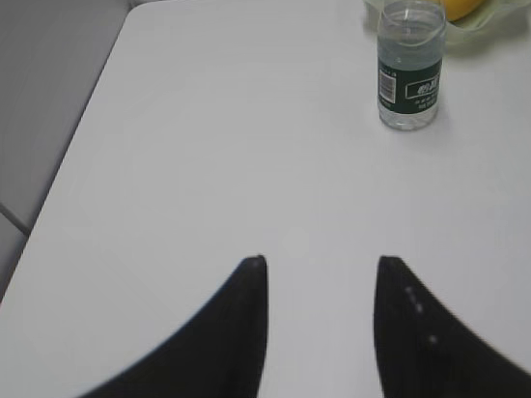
Compared with the jaws, the bottle is off to the right.
The bottle lies ahead of the gripper tips, along the gripper axis, by 12.2 inches.
